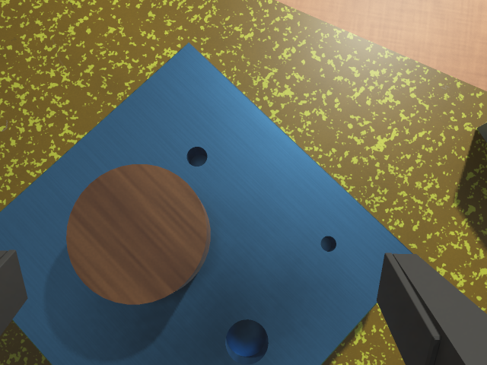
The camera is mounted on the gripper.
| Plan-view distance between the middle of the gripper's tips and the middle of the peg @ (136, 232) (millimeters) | 30 |
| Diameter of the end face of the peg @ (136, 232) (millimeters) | 50 |
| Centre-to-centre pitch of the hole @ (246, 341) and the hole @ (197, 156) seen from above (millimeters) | 78 |
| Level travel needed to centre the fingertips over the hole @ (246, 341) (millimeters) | 31 |
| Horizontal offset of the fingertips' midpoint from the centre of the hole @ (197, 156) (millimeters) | 48 |
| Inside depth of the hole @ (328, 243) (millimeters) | 9 |
